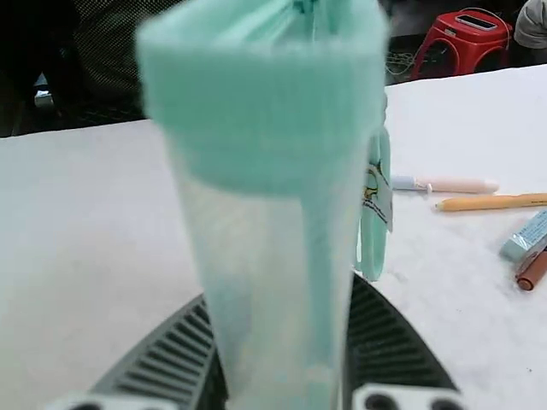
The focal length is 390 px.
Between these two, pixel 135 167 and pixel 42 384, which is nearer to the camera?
pixel 42 384

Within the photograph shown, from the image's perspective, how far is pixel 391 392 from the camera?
0.293 feet

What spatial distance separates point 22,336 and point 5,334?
1.3cm

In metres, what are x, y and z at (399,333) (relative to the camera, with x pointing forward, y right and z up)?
(0.112, 0.036, -0.038)

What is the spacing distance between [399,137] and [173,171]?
21.2 centimetres

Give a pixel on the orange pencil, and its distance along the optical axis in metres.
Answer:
[492, 202], 0.295 metres

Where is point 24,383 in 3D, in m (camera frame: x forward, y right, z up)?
(0.233, -0.151, -0.109)

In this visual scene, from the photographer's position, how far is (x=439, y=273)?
10.29 inches

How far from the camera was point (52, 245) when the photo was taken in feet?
1.009

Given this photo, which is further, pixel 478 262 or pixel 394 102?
pixel 394 102

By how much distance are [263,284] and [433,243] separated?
0.637ft

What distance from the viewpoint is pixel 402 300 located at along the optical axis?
0.822ft

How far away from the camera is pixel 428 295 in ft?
0.825

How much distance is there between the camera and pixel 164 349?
0.110 meters

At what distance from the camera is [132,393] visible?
0.313ft

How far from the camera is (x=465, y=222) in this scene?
28.9cm

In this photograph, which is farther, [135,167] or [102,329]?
[135,167]

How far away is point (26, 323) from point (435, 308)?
0.270 meters
